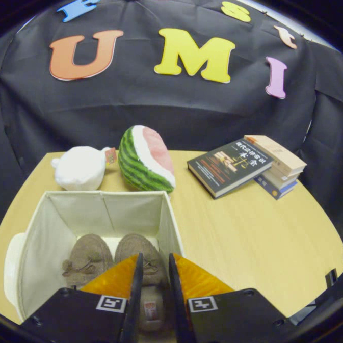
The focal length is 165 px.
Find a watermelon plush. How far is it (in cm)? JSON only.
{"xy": [145, 159], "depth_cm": 38.8}
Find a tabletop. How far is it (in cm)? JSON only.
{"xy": [254, 236], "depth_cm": 36.2}
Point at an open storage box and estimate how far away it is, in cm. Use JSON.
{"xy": [45, 236], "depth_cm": 19.0}
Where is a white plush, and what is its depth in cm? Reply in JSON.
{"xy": [80, 168], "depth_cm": 36.9}
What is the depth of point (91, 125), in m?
0.62
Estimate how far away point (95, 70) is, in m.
0.46
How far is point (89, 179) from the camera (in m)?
0.38
